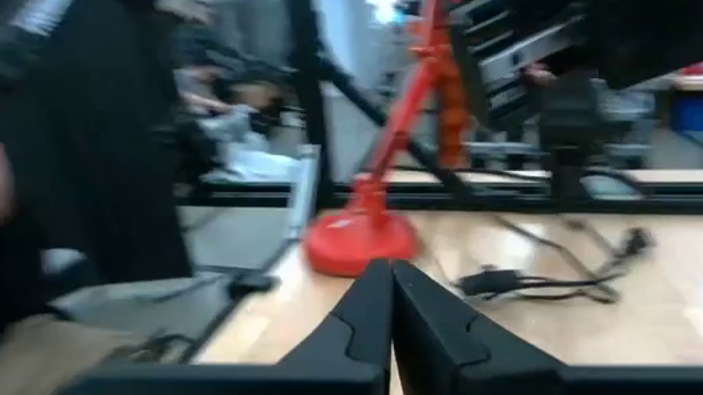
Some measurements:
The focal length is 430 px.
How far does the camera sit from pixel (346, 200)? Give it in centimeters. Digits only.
69.9
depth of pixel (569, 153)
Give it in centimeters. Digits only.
57.8
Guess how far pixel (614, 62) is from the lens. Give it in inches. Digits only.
7.2
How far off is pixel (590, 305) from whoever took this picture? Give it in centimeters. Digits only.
40.0
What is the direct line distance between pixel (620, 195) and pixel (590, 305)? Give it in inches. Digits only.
9.9
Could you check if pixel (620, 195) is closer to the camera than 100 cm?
yes
